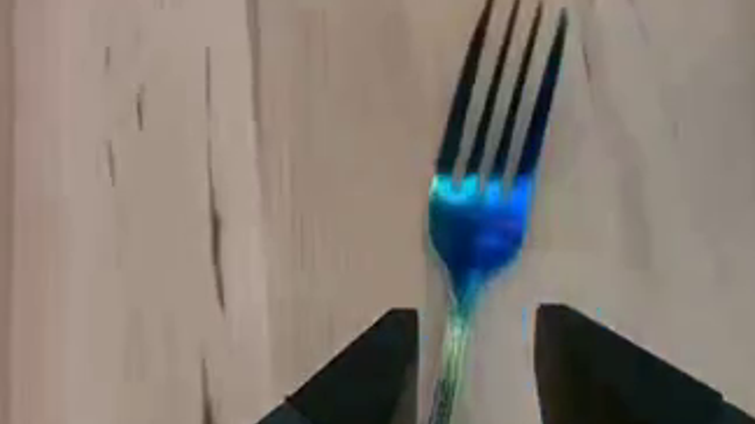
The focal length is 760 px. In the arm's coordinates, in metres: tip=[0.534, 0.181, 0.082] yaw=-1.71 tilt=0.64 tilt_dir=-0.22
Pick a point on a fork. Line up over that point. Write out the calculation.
Fork: pixel (485, 171)
Spot straight below the gripper: (442, 380)
Gap right in the picture ≈ 0.011 m
Gap up in the picture ≈ 0.051 m
Picture right, in the arm's axes = (cos(yaw), sin(yaw)) = (cos(-1.71), sin(-1.71)) = (-0.139, -0.990)
Picture up, in the arm's axes = (-sin(yaw), cos(yaw)) = (0.990, -0.139)
Move = gap right × picture right + gap up × picture up = 0.011 × (-0.139, -0.990) + 0.051 × (0.990, -0.139) = (0.049, -0.018) m
Target = tip + move = (0.534, 0.181) + (0.049, -0.018) = (0.583, 0.163) m
Length of the move = √(0.049² + (-0.018)²) = 0.052 m
Lined up before the move (within 0.02 m)? 0.052 ≥ 0.02, so no
